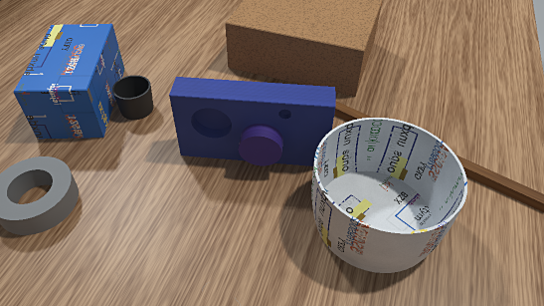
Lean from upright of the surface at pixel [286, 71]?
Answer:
roughly 0°
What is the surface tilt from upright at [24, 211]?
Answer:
roughly 90°
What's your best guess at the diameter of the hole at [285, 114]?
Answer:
roughly 1 cm
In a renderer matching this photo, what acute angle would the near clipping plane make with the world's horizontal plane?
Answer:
roughly 42°
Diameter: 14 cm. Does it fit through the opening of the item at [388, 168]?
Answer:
no
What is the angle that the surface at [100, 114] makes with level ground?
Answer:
roughly 89°
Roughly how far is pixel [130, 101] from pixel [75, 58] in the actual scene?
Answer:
roughly 6 cm
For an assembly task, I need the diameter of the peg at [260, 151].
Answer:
roughly 3 cm
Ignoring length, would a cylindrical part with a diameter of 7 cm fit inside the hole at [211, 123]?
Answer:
no
